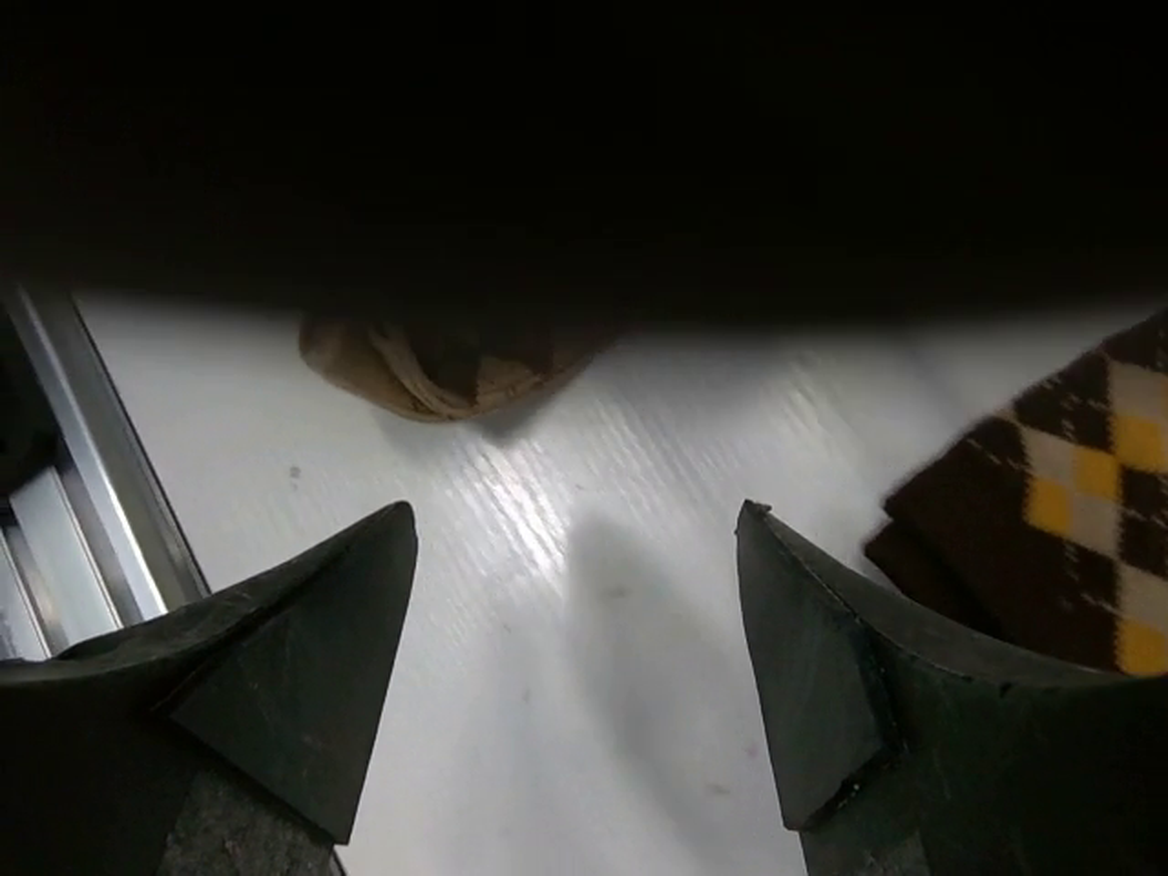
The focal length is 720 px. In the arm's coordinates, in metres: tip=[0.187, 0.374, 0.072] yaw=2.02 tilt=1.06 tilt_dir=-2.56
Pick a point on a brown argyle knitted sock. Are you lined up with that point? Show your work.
Brown argyle knitted sock: pixel (1028, 537)
Spot straight below the gripper: (631, 533)
Error right in the image ≈ 0.101 m
Error up in the image ≈ -0.002 m
Image right, in the arm's axes = (cos(yaw), sin(yaw)) = (cos(2.02), sin(2.02)) = (-0.434, 0.901)
Image up, in the arm's axes = (-sin(yaw), cos(yaw)) = (-0.901, -0.434)
Move = error right × image right + error up × image up = 0.101 × (-0.434, 0.901) + (-0.002) × (-0.901, -0.434) = (-0.042, 0.092) m
Goal = tip + move = (0.187, 0.374) + (-0.042, 0.092) = (0.145, 0.466) m
Length of the move = √((-0.042)² + 0.092²) = 0.101 m
Lined up (within 0.02 m)? 0.101 ≥ 0.02, so no
